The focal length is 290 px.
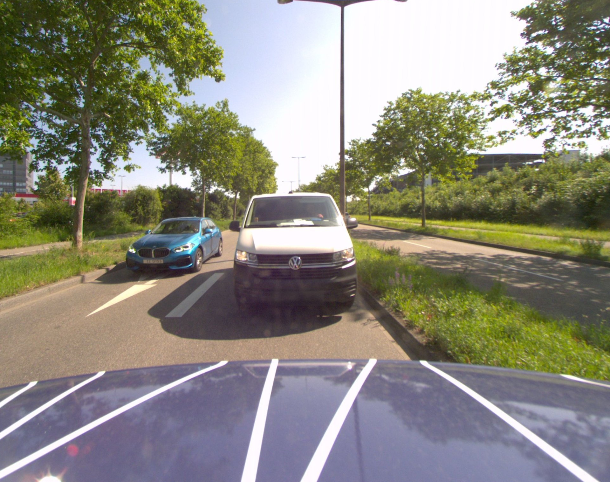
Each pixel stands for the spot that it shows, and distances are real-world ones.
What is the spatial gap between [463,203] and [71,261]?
39.3 meters

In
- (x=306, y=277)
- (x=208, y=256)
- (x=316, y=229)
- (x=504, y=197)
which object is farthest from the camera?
(x=504, y=197)

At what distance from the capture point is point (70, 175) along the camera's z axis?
10126 millimetres

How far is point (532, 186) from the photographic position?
106ft

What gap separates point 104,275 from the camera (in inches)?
282

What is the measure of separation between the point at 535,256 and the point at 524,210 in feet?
67.2

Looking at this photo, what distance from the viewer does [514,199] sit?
102 feet

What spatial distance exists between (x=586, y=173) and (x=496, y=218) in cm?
757

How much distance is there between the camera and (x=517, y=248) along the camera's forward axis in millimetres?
13027

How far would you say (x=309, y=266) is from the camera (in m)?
4.21

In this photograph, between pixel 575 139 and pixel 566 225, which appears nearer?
pixel 575 139

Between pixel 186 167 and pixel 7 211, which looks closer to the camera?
pixel 7 211

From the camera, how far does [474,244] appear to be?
15337 mm

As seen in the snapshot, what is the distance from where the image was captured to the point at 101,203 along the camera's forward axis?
19.9 metres

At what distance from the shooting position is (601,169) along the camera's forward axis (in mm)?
26239

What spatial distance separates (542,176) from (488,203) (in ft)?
16.7

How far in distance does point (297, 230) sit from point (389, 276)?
2246 mm

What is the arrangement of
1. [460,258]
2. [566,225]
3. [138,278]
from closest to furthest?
[138,278], [460,258], [566,225]

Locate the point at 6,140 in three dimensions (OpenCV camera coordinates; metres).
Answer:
(-6.05, -2.01, 5.08)

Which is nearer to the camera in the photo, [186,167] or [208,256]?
[208,256]

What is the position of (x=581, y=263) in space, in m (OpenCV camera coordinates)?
(8.60, 0.64, 10.20)

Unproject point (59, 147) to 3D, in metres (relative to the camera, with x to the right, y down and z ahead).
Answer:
(-9.98, -3.78, 10.44)

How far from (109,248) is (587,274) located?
52.9ft
